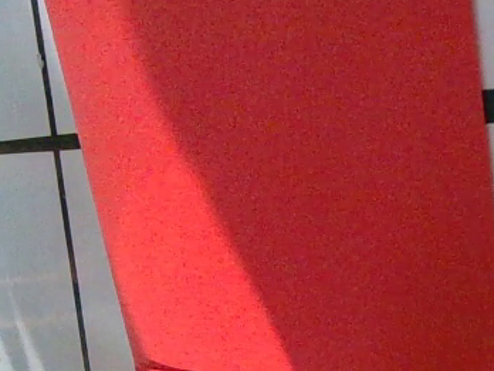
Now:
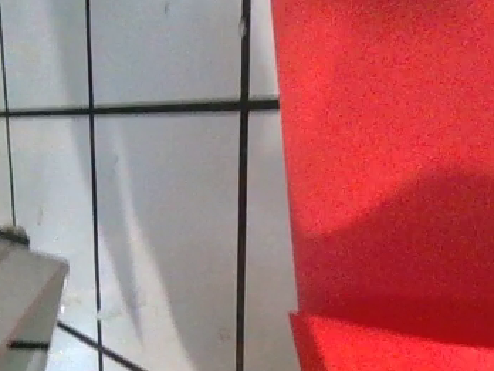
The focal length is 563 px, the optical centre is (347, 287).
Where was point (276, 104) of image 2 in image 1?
[78, 140]
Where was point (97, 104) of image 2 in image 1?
out of view
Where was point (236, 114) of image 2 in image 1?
[50, 151]
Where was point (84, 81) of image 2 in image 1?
out of view
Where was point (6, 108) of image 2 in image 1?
out of view
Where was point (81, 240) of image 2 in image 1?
out of view
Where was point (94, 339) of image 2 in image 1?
out of view
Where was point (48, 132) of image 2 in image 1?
out of view
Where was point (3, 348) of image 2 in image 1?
out of view
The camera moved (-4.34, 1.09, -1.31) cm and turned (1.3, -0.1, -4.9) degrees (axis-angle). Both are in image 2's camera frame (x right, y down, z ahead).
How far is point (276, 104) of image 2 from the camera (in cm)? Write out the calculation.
Match in image 1: (78, 140)
Lens distortion: small
With the camera's turn undone = (78, 140) rotated by (-1.3, 0.1, 4.9) degrees = (94, 131)
Disparity in x = 94 - 276 = -182 px
Pixels from centre = 94 - 347 = -253 px
Depth = (focal length · move right - pixels from centre · move ahead) / disparity = (563 · (-4.34) - (-253) · (-1.31)) / (-182) = (-2443.42 - 331.43) / (-182) = -2774.85 / (-182) = 15.2 cm
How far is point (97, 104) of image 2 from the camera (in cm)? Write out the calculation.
Match in image 1: out of view, so can't triangulate
Depth ≈ 22.0 cm
